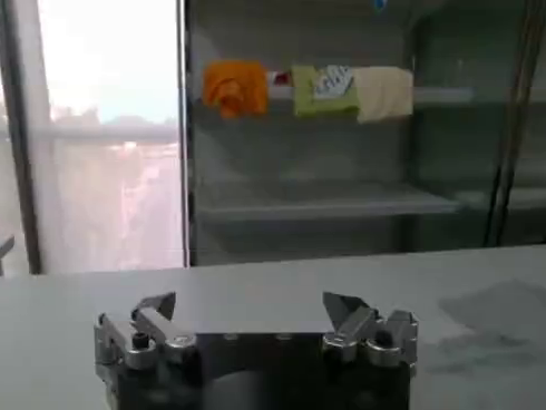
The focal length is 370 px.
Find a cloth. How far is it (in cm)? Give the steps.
Pixel: (233, 78)
Edge pixels: (203, 89), (266, 89)
Size in the image = 266 - 203 = 63 px
Physical size ≈ 18.1 cm
Depth = focal length * physical size / size in the image = 370 * 18.1 / 63 = 106.3 cm
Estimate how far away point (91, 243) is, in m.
1.708
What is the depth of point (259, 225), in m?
1.515
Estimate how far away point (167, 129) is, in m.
1.598
